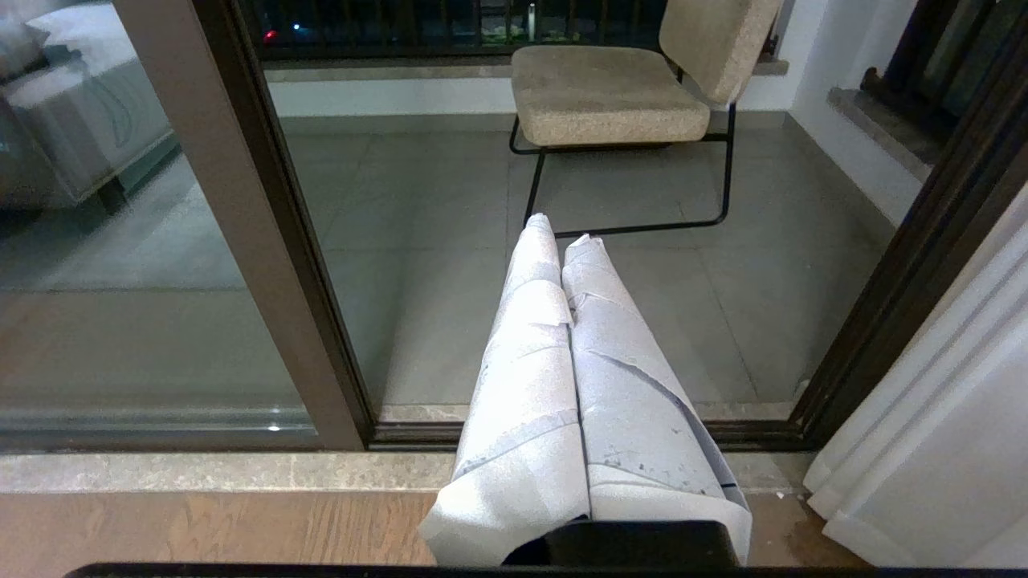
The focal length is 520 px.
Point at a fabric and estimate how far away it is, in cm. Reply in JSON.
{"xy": [601, 95], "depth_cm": 149.3}
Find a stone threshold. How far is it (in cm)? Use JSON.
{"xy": [323, 470], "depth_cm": 104.1}
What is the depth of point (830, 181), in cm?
181.1
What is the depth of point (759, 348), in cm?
131.0
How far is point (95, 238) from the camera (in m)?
1.62
